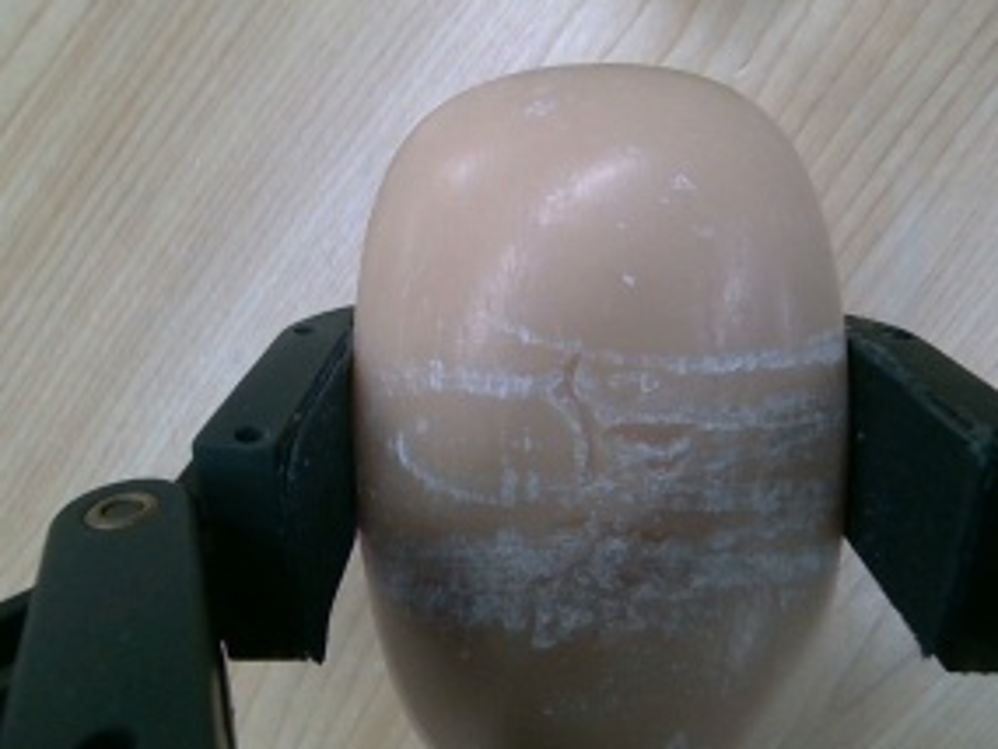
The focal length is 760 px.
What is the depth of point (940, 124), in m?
0.143
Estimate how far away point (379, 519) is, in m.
0.077
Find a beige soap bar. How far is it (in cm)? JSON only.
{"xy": [600, 330], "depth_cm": 6.7}
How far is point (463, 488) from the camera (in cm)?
7.1
